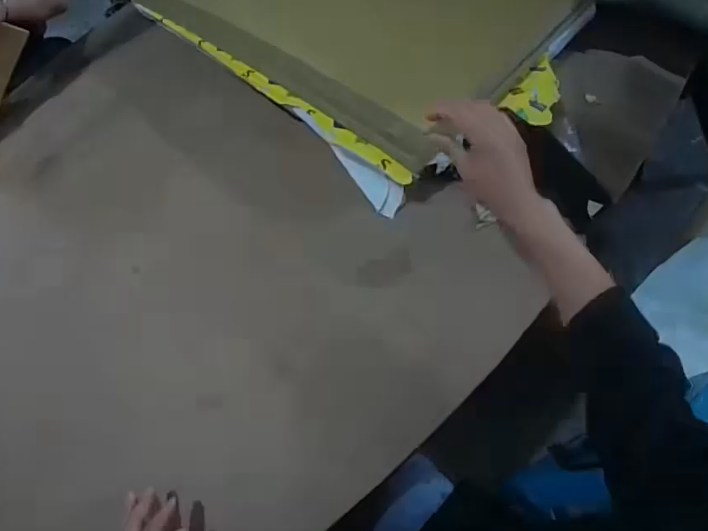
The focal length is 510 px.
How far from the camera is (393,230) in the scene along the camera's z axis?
608mm

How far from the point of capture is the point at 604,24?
719mm

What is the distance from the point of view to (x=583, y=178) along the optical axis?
615 mm

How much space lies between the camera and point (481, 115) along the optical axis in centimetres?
44.2

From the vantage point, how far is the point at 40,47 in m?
0.886

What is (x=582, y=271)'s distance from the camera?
410 mm

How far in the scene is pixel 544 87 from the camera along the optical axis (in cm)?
62.4

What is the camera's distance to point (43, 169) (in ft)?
2.300

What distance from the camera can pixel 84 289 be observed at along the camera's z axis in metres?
0.651
